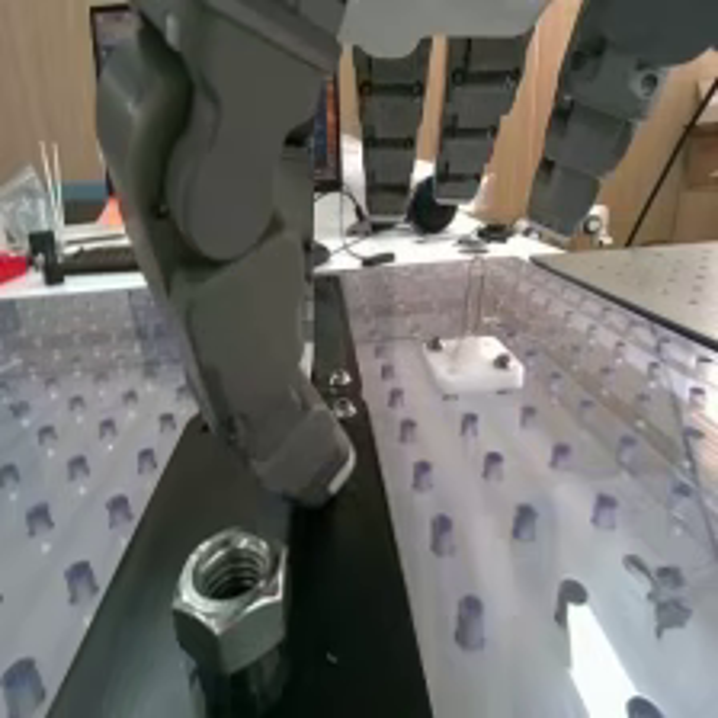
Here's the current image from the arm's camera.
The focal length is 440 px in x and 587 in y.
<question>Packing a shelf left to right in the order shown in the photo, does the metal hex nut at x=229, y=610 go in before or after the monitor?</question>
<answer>after</answer>
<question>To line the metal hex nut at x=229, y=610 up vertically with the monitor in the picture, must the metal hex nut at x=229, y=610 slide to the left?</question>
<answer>yes</answer>
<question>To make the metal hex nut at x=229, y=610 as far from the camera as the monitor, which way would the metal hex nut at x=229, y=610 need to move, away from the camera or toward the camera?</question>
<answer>away from the camera</answer>
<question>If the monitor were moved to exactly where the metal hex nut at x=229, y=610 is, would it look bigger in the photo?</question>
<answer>yes</answer>
